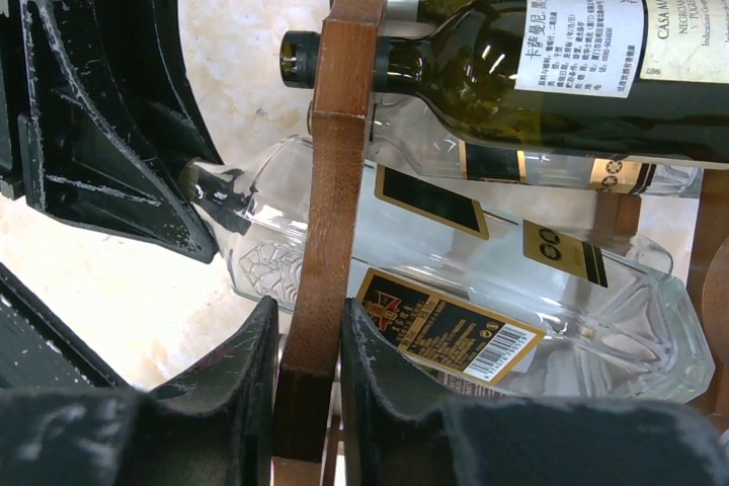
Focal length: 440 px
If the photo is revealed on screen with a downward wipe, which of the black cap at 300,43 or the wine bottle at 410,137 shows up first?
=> the black cap
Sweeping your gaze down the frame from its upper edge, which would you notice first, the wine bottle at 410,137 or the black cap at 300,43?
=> the black cap
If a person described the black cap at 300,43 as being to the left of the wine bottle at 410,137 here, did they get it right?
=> yes
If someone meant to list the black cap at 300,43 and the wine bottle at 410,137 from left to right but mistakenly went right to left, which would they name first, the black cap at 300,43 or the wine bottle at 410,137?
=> the wine bottle
